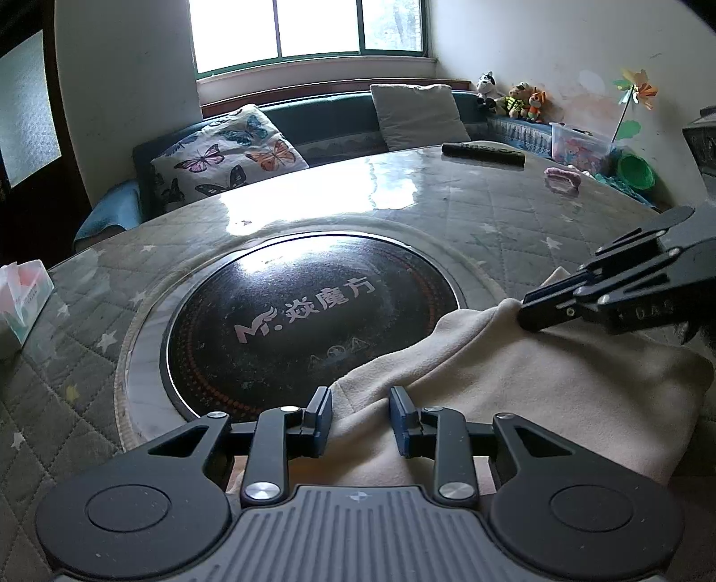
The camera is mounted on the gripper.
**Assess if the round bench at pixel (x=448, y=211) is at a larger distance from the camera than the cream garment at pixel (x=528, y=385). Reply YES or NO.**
YES

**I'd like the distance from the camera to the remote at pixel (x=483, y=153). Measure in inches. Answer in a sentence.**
The estimated depth of the remote at pixel (x=483, y=153) from the camera is 21.5 in.

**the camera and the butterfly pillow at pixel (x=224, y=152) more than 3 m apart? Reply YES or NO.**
NO

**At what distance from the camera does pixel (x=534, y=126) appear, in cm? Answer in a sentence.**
In this image, the depth of pixel (x=534, y=126) is roughly 167.9 cm.

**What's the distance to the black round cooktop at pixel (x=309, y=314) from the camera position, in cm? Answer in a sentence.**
The distance between the lens and the black round cooktop at pixel (x=309, y=314) is 24.6 cm.

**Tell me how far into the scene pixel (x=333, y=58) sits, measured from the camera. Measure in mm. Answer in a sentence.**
From the viewpoint of this photo, pixel (x=333, y=58) is 2011 mm away.

